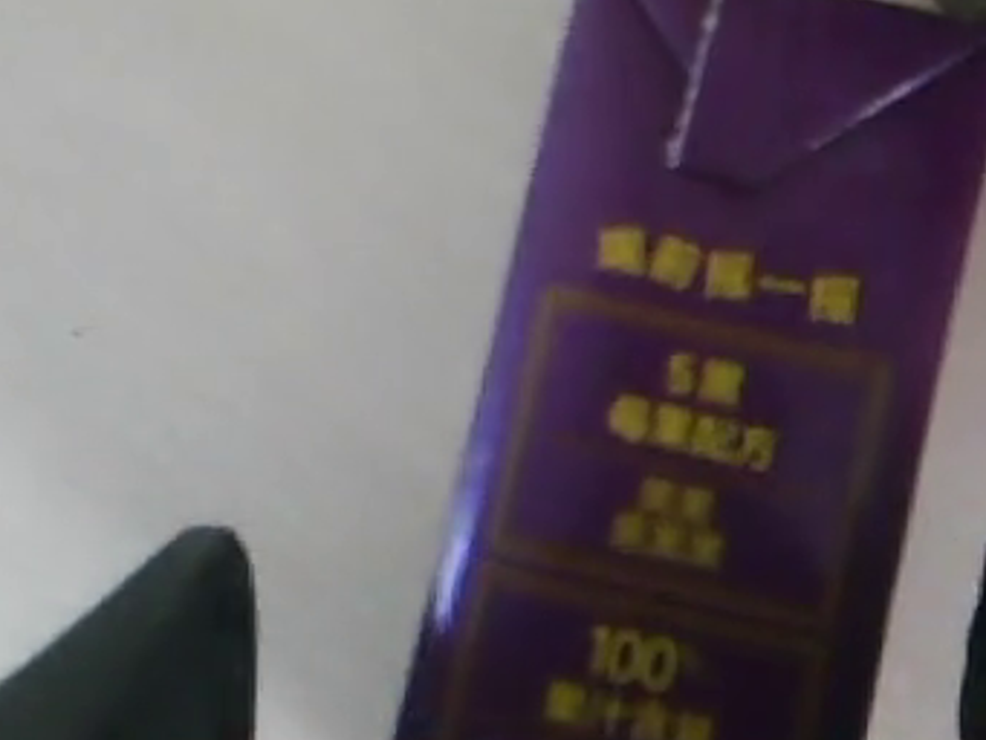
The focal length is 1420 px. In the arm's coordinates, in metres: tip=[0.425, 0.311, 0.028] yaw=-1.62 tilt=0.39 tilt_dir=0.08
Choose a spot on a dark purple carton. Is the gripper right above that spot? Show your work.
Dark purple carton: pixel (692, 539)
Spot straight below the gripper: (622, 628)
Error right in the picture ≈ 0.005 m
Error up in the picture ≈ 0.011 m
Picture right, in the arm's axes = (cos(yaw), sin(yaw)) = (cos(-1.62), sin(-1.62)) = (-0.049, -0.999)
Picture up, in the arm's axes = (-sin(yaw), cos(yaw)) = (0.999, -0.049)
Move = error right × picture right + error up × picture up = 0.005 × (-0.049, -0.999) + 0.011 × (0.999, -0.049) = (0.011, -0.006) m
Target = tip + move = (0.425, 0.311) + (0.011, -0.006) = (0.436, 0.305) m
Length of the move = √(0.011² + (-0.006)²) = 0.013 m
Lined up (within 0.02 m)? 0.013 < 0.02, so yes
